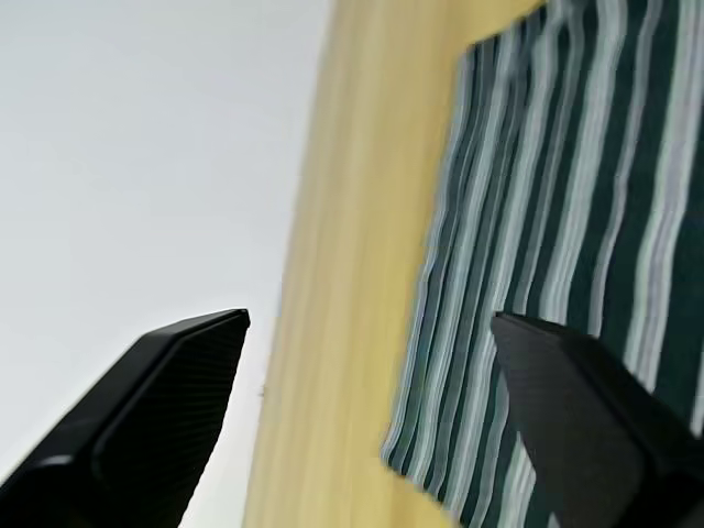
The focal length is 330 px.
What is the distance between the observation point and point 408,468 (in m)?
0.24

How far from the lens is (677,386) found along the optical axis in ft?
0.38

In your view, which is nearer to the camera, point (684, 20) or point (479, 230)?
point (684, 20)

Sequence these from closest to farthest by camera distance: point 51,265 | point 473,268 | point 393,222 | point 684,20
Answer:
point 684,20, point 473,268, point 393,222, point 51,265

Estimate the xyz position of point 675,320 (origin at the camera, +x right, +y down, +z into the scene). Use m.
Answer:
(0.116, 0.013, 0.121)

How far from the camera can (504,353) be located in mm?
88

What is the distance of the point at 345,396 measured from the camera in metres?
0.35

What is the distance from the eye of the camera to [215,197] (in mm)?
645

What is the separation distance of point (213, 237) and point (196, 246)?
0.04 meters

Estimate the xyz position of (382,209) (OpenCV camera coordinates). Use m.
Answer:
(0.027, -0.084, 0.366)

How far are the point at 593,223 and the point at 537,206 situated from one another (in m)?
0.03

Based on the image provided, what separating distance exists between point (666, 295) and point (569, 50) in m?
0.15

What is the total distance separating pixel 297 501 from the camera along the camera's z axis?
41.7 cm

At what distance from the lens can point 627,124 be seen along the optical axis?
0.496 ft

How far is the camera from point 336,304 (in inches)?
17.04

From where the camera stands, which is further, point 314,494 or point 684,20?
point 314,494

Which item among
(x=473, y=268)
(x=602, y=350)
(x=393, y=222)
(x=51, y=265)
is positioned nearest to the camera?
(x=602, y=350)

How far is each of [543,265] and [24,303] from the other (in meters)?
0.70

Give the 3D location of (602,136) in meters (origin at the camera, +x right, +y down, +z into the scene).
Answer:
(0.118, -0.072, 0.161)

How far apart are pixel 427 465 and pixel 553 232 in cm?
16.6

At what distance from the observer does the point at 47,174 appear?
53.6 cm

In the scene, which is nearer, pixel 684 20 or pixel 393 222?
pixel 684 20

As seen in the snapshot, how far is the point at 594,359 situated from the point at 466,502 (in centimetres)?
16.8
